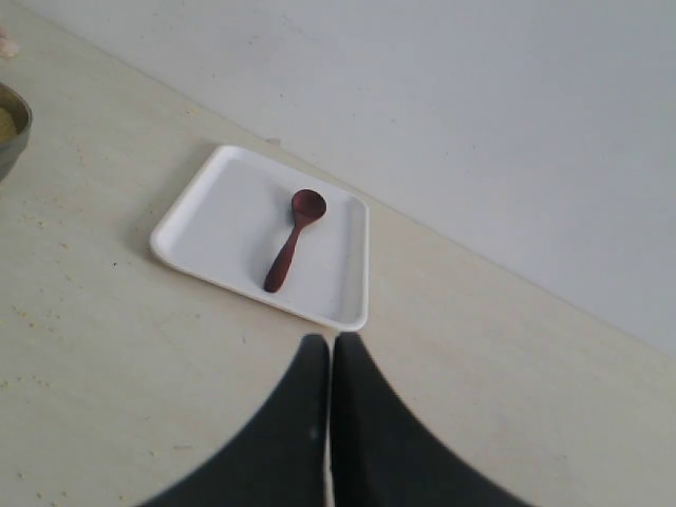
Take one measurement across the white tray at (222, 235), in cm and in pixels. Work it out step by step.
Actual span ≈ 19.4 cm
Edges: (180, 197), (367, 270)
Span in the image = √((367 - 180)² + (270 - 197)²) = 201 px
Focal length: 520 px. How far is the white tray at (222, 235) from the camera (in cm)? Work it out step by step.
Distance from the camera = focal length · actual span / span in the image = 520 · 19.4 / 201 = 50.2 cm
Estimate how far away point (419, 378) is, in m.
0.439
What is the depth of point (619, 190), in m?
0.602
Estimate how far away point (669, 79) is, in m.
0.538
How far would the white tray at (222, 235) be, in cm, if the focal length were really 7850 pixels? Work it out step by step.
Distance from the camera = focal length · actual span / span in the image = 7850 · 19.4 / 201 = 757.7 cm
